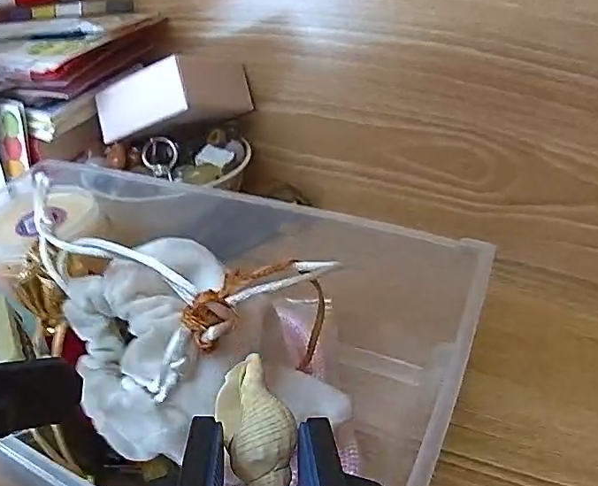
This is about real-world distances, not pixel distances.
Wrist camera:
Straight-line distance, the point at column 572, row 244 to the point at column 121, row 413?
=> approximately 0.285 m
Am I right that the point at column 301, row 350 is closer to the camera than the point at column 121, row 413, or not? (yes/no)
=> no
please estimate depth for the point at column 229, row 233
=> approximately 0.270 m
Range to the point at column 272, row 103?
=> approximately 0.357 m
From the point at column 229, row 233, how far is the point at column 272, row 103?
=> approximately 0.126 m
